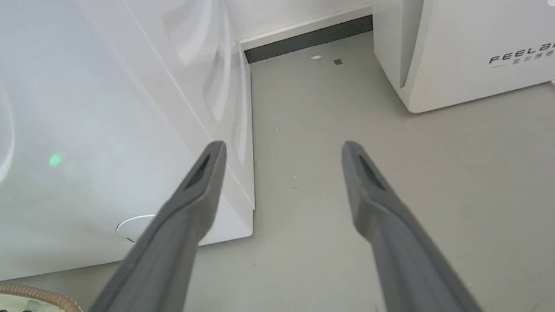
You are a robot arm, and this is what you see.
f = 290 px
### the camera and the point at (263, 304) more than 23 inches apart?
no

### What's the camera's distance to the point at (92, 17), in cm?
18.4 centimeters

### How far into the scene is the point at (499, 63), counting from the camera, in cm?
43.7 centimeters

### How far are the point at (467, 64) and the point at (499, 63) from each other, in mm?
53 millimeters

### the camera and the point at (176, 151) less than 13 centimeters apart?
no

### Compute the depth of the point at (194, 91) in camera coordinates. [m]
0.331 meters

